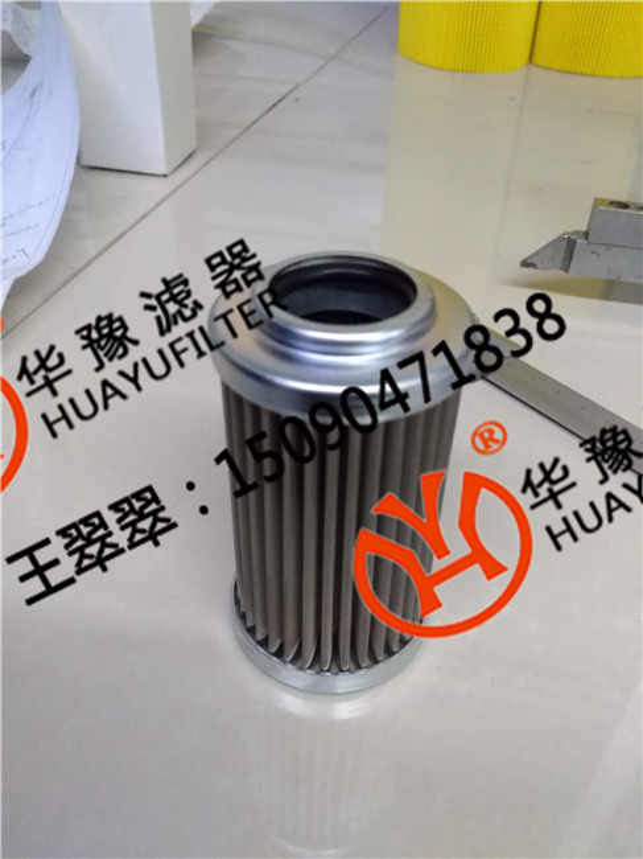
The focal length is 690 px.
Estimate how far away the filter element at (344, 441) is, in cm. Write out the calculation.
Opposite edges: (338, 253), (360, 689)
Actual span ≈ 8.7 cm
Apparent span = sqrt((360 - 338)^2 + (689 - 253)^2) = 437 px
Depth = focal length * actual span / apparent span = 690 * 8.7 / 437 = 13.7 cm
